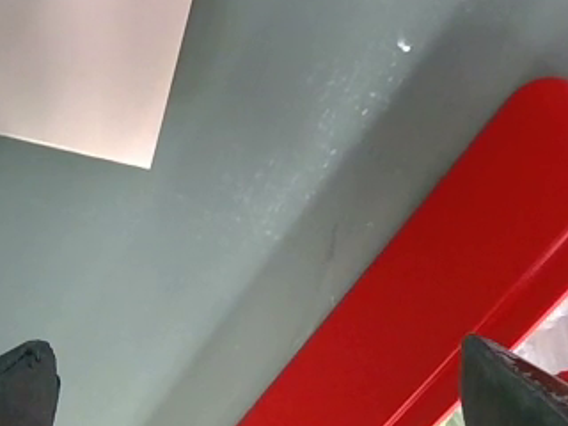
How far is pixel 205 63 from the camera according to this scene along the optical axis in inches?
7.18

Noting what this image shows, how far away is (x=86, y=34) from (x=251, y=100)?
0.158 feet

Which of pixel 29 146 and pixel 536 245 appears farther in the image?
pixel 29 146

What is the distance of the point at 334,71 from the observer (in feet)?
0.62

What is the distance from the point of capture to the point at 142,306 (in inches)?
8.34

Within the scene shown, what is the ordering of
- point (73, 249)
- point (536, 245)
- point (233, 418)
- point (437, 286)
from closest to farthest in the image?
point (536, 245) < point (437, 286) < point (73, 249) < point (233, 418)

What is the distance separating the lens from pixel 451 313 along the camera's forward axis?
16.9 centimetres

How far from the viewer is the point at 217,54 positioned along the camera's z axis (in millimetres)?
182

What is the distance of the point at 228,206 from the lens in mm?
202

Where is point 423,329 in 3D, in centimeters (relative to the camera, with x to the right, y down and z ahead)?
(3.5, 2.9, 17.5)

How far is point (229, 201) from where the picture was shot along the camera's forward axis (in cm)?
20.1

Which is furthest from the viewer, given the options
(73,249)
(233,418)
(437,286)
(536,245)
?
(233,418)

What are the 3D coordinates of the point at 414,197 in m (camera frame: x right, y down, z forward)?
(0.039, -0.004, 0.210)

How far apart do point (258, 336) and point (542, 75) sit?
11.3 cm

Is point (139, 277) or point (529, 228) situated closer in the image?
point (529, 228)

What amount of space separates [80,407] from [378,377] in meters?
0.11

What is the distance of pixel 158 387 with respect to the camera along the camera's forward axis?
22.7 centimetres

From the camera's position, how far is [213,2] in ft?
0.58

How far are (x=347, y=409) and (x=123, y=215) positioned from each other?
8.3cm

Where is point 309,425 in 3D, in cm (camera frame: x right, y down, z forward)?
(0.7, 6.2, 19.8)

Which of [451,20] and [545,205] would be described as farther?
[451,20]

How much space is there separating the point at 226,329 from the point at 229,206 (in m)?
0.04
